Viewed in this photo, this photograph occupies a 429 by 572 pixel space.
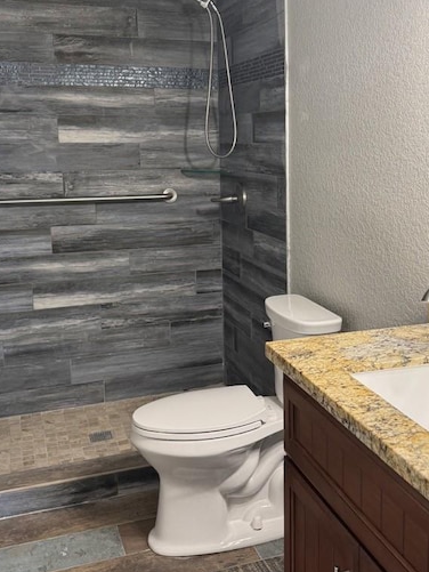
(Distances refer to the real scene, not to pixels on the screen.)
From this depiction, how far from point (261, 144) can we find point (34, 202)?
3.68 ft

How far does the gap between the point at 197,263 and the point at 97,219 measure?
1.86 feet

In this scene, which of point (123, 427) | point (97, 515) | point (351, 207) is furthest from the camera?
point (123, 427)

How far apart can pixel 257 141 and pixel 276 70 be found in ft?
1.23

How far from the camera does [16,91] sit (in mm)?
3228

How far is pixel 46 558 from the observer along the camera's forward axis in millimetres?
2503

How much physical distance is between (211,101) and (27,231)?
112 centimetres

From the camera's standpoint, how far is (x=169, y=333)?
3682 mm

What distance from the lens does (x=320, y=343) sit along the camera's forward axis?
1677 mm

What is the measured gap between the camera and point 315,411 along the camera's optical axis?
1.49m

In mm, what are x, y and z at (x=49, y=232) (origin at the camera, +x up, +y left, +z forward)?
(265, 800, 3415)

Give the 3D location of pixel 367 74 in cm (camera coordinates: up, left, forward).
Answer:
(66, -48, 208)

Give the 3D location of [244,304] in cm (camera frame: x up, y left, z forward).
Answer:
(-9, -15, 339)

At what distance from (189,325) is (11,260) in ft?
3.15

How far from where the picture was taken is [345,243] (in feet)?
7.66

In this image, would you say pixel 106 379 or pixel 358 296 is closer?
pixel 358 296

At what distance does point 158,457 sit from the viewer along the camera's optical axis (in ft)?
7.67

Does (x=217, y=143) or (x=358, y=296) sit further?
(x=217, y=143)

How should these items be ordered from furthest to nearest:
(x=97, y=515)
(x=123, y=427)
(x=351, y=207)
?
(x=123, y=427) > (x=97, y=515) > (x=351, y=207)

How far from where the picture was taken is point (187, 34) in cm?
338

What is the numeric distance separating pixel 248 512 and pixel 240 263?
1.26 metres

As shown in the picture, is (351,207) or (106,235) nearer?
(351,207)

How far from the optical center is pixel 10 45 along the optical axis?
318cm
